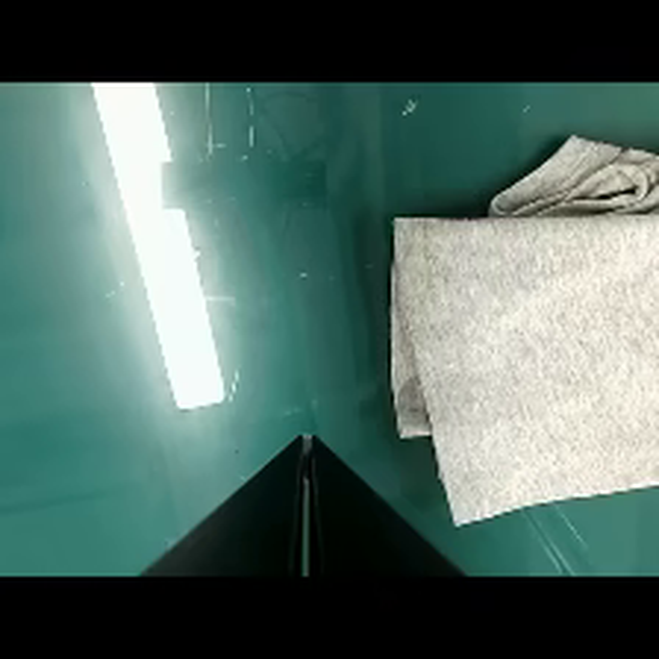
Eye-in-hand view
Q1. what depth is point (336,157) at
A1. approx. 325 millimetres

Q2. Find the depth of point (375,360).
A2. approx. 365 millimetres

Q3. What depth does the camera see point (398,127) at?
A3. approx. 323 millimetres

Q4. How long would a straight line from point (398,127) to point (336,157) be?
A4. approx. 31 millimetres

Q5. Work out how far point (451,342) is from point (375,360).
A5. approx. 45 millimetres

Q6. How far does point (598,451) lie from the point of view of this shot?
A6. approx. 361 millimetres

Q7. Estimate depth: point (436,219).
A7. approx. 323 millimetres

